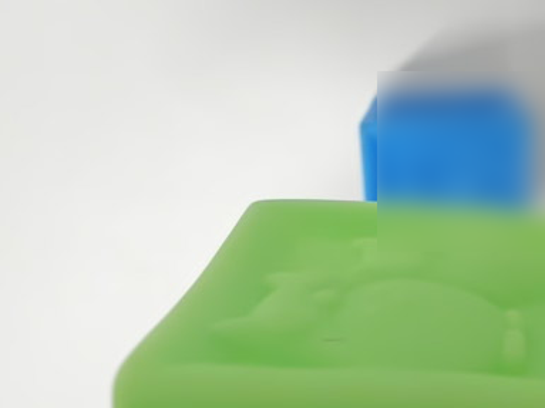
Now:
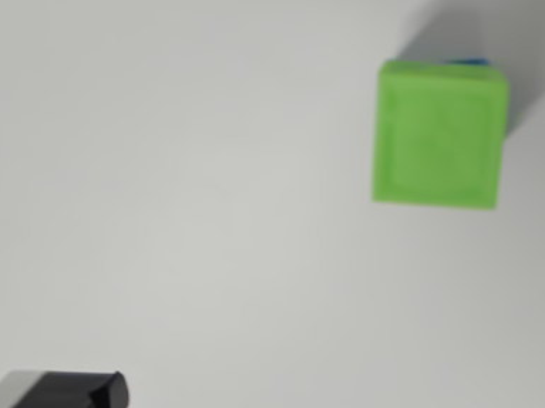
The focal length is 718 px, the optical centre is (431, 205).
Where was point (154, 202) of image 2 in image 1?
[35, 281]
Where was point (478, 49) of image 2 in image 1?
[505, 80]
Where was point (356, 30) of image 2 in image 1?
[328, 48]
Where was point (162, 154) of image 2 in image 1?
[46, 215]
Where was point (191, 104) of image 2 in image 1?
[86, 146]
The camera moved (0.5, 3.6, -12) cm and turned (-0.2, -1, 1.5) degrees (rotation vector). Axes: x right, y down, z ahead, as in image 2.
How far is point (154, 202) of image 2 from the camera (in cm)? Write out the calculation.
In image 1: (35, 281)
Lens distortion: small
Without the rotation = (35, 281) rotated by (0.2, 1, -1.5) degrees = (53, 288)
Disparity in x = 53 - 154 = -101 px
Pixels from centre = 53 - 431 = -378 px
Depth = (focal length * move right - pixels from centre * move ahead) / disparity = (718 * 0.5 - (-378) * (-12)) / (-101) = (359 - 4536) / (-101) = -4177 / (-101) = 41.4 cm
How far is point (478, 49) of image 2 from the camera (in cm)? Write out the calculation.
In image 1: (505, 80)
Lens distortion: small
Without the rotation = (505, 80) rotated by (0.2, 1, -1.5) degrees = (514, 75)
Disparity in x = 514 - 478 = 36 px
Pixels from centre = 514 - 431 = 83 px
Depth = (focal length * move right - pixels from centre * move ahead) / disparity = (718 * 0.5 - 83 * (-12)) / 36 = (359 - (-996)) / 36 = 1355 / 36 = 37.6 cm
